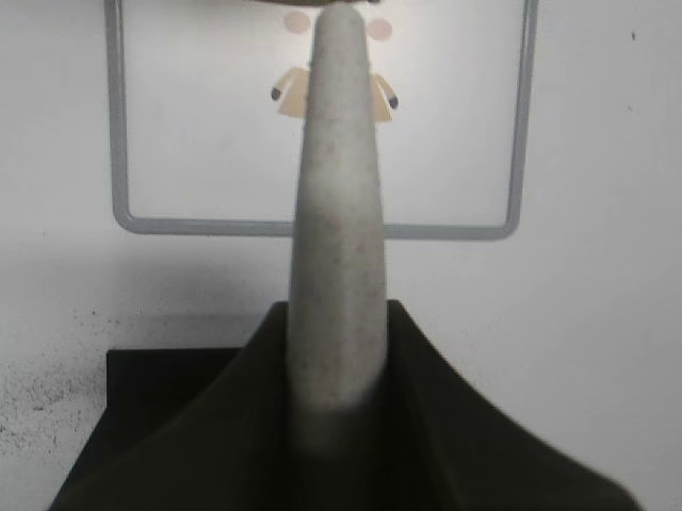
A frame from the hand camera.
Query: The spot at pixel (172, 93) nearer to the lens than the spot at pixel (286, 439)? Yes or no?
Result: No.
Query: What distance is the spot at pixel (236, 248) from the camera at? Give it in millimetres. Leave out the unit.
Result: 291
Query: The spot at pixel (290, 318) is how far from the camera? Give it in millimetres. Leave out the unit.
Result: 93
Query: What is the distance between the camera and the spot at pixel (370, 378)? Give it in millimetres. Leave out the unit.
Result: 87
